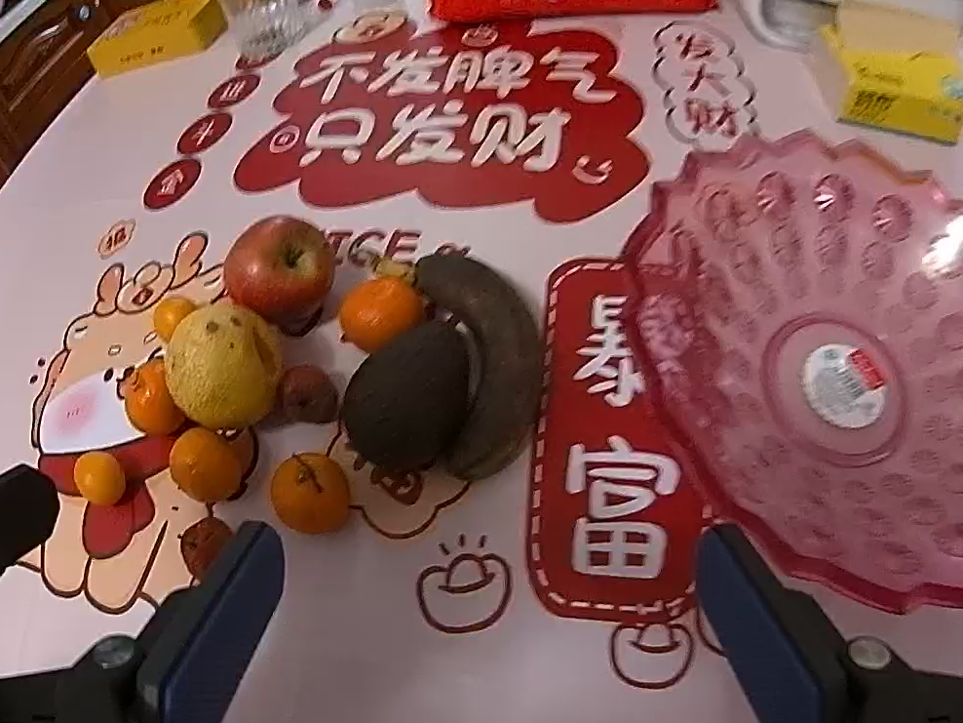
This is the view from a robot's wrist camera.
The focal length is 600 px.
Of the red apple at (282, 260) and the dark avocado at (406, 400), which one is farther from the camera? Use a full sentence.
Comparing the red apple at (282, 260) and the dark avocado at (406, 400), the more distant object is the red apple.

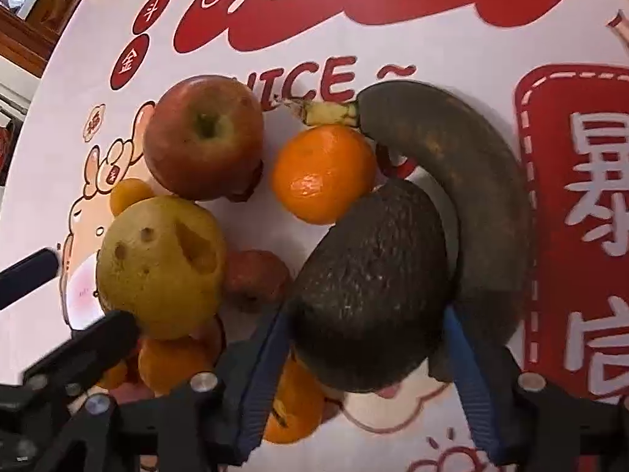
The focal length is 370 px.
Of the red apple at (203, 137) and the dark avocado at (373, 289), which one is farther from the camera? Use a full sentence.
Comparing the red apple at (203, 137) and the dark avocado at (373, 289), the more distant object is the red apple.

